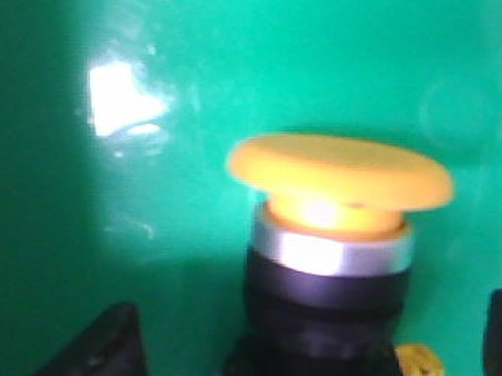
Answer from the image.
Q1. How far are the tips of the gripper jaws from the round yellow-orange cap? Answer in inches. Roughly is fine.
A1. 1

